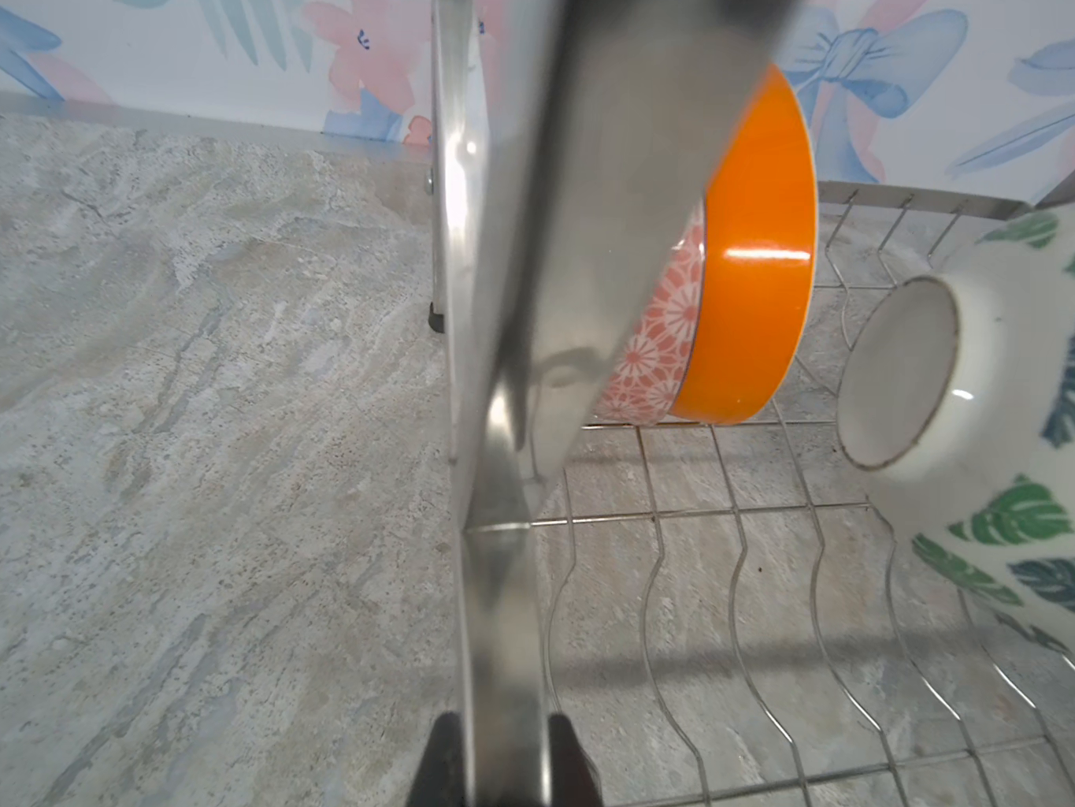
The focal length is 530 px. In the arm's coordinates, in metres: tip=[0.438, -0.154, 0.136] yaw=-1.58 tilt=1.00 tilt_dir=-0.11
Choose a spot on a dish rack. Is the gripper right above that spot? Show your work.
Dish rack: pixel (500, 593)
Going straight down, the gripper lands at: (511, 745)
Offset right in the image ≈ -0.006 m
Offset up in the image ≈ 0.017 m
Image right, in the arm's axes = (cos(yaw), sin(yaw)) = (cos(-1.58), sin(-1.58)) = (-0.009, -1.000)
Image up, in the arm's axes = (-sin(yaw), cos(yaw)) = (1.000, -0.009)
Move = offset right × image right + offset up × image up = -0.006 × (-0.009, -1.000) + 0.017 × (1.000, -0.009) = (0.017, 0.006) m
New position = tip + move = (0.438, -0.154) + (0.017, 0.006) = (0.455, -0.148) m
Length of the move = √(0.017² + 0.006²) = 0.018 m
Lined up (within 0.02 m)? 0.018 < 0.02, so yes
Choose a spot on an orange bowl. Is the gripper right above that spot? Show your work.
Orange bowl: pixel (752, 281)
Going straight down, the gripper lands at: (511, 745)
Offset right in the image ≈ 0.065 m
Offset up in the image ≈ 0.103 m
Image right, in the arm's axes = (cos(yaw), sin(yaw)) = (cos(-1.58), sin(-1.58)) = (-0.009, -1.000)
Image up, in the arm's axes = (-sin(yaw), cos(yaw)) = (1.000, -0.009)
Move = offset right × image right + offset up × image up = 0.065 × (-0.009, -1.000) + 0.103 × (1.000, -0.009) = (0.102, -0.066) m
New position = tip + move = (0.438, -0.154) + (0.102, -0.066) = (0.540, -0.220) m
Length of the move = √(0.102² + (-0.066)²) = 0.121 m
Lined up (within 0.02 m)? 0.121 ≥ 0.02, so no
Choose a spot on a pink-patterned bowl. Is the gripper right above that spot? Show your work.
Pink-patterned bowl: pixel (659, 338)
Going straight down, the gripper lands at: (511, 745)
Offset right in the image ≈ 0.043 m
Offset up in the image ≈ 0.093 m
Image right, in the arm's axes = (cos(yaw), sin(yaw)) = (cos(-1.58), sin(-1.58)) = (-0.009, -1.000)
Image up, in the arm's axes = (-sin(yaw), cos(yaw)) = (1.000, -0.009)
Move = offset right × image right + offset up × image up = 0.043 × (-0.009, -1.000) + 0.093 × (1.000, -0.009) = (0.093, -0.044) m
New position = tip + move = (0.438, -0.154) + (0.093, -0.044) = (0.531, -0.198) m
Length of the move = √(0.093² + (-0.044)²) = 0.103 m
Lined up (within 0.02 m)? 0.103 ≥ 0.02, so no
